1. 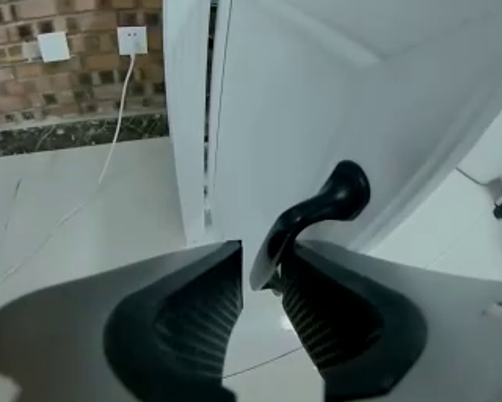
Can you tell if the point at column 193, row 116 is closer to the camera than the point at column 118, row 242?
yes
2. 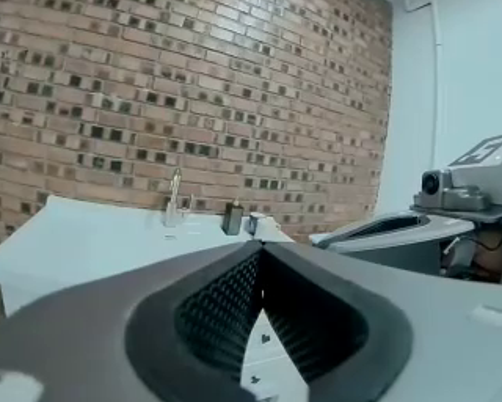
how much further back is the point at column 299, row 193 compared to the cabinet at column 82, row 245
63.1 cm more distance.
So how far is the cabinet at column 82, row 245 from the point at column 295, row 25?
I get 138.2 cm.
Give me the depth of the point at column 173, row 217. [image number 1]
I'd say 71.5 cm.
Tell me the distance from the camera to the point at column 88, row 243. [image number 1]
62.7 cm from the camera.
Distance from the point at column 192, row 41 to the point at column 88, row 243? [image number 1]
Straight line: 63.6 cm.
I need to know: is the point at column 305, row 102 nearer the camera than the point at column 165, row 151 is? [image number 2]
no
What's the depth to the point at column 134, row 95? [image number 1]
Looks like 72.4 cm.
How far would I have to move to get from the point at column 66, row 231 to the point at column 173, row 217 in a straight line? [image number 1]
Around 32.6 cm, point to point.
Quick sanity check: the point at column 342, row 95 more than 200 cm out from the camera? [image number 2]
no
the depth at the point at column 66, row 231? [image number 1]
Roughly 62.9 cm.
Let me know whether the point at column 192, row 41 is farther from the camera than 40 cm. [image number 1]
no
